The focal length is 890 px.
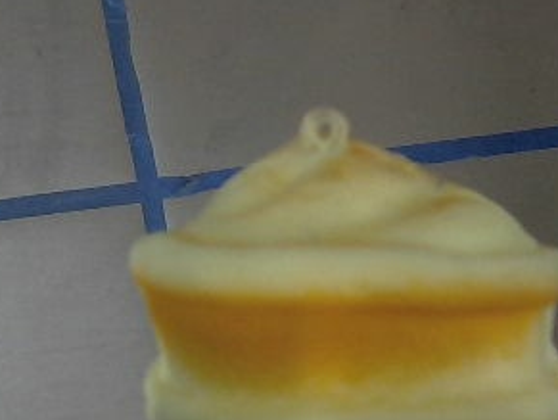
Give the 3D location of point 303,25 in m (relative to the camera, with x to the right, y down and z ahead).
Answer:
(0.011, -0.080, 0.387)

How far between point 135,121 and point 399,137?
0.12 metres

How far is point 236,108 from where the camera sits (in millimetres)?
397

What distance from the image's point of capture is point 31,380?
43.4 cm

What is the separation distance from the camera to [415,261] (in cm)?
12.1

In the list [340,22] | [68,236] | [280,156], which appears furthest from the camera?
[68,236]

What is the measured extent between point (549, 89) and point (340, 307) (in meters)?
0.30

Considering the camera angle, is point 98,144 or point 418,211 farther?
point 98,144

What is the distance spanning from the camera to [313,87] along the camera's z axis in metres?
0.39

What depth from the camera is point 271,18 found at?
0.39 meters

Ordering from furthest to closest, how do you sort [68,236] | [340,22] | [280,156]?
[68,236]
[340,22]
[280,156]

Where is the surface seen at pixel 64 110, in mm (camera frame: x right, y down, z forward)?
(-96, -45, 397)

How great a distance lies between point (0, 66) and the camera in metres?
0.39

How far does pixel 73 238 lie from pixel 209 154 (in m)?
0.08

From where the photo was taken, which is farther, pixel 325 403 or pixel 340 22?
pixel 340 22

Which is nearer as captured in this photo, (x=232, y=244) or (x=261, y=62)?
(x=232, y=244)

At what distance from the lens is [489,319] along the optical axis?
12.2 cm

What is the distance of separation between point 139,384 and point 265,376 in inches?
12.81

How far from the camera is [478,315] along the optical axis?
121 mm

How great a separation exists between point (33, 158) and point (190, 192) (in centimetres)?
7.3

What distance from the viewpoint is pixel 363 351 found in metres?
0.12

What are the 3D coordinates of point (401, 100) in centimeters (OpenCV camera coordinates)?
(5.5, -4.9, 39.6)

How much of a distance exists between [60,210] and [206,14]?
112 millimetres
